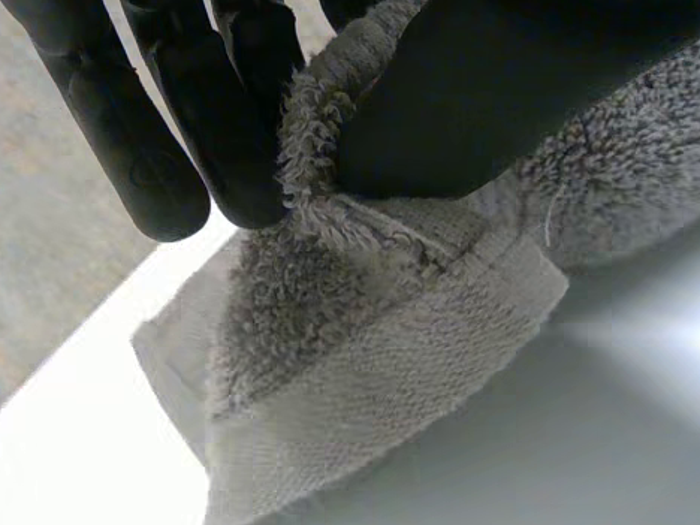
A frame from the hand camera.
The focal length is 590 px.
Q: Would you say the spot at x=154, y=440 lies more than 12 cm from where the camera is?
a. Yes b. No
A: a. Yes
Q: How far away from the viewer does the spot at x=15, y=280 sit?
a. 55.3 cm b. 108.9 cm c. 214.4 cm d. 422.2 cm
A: a. 55.3 cm
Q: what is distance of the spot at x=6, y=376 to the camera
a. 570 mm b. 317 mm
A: a. 570 mm
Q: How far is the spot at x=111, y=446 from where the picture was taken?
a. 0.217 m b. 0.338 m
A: b. 0.338 m
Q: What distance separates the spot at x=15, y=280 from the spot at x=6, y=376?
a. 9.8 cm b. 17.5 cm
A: a. 9.8 cm
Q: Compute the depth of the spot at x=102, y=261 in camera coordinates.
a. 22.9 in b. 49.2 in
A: a. 22.9 in
